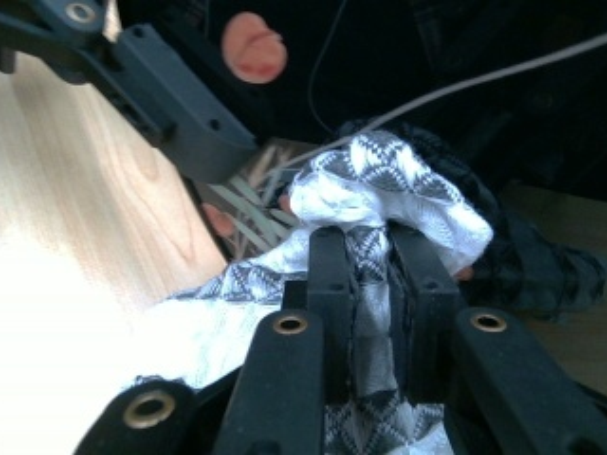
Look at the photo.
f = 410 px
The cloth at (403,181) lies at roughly 0.086 meters from the camera.
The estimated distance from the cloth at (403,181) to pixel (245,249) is 0.075 meters.
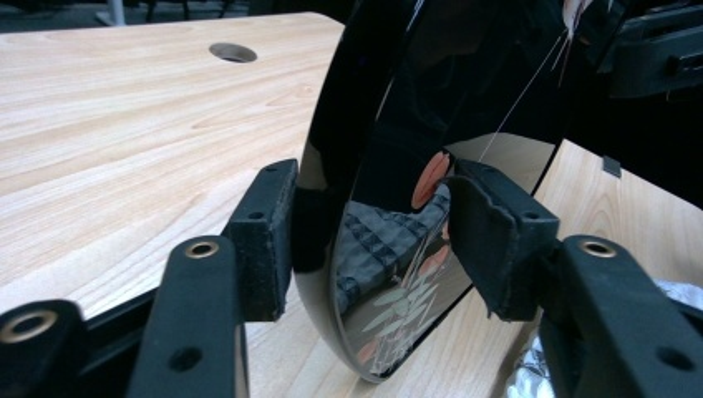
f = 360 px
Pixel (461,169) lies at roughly 0.098 meters from the camera.
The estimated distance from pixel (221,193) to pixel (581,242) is 0.203 meters.
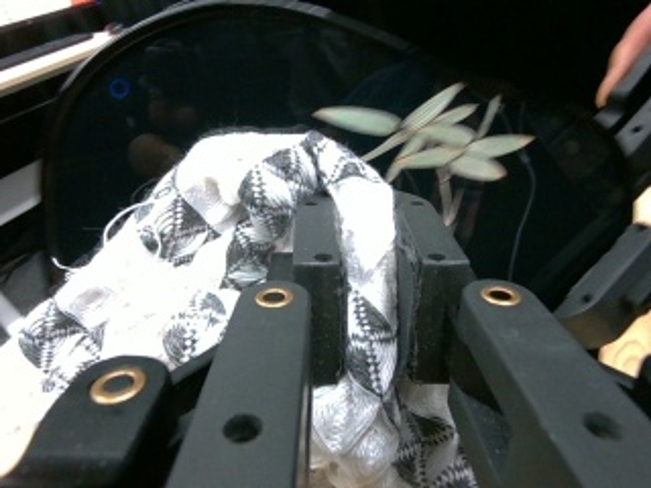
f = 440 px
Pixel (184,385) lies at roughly 0.067 meters from the camera.
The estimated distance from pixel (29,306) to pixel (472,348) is 1.950 meters.
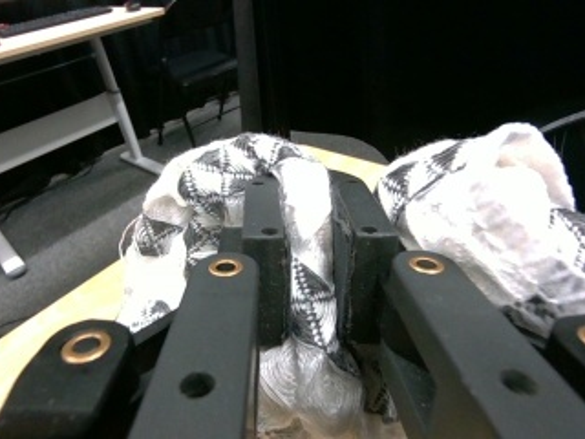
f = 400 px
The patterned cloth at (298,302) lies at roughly 0.092 meters from the camera.
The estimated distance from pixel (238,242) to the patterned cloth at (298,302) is 0.020 meters.
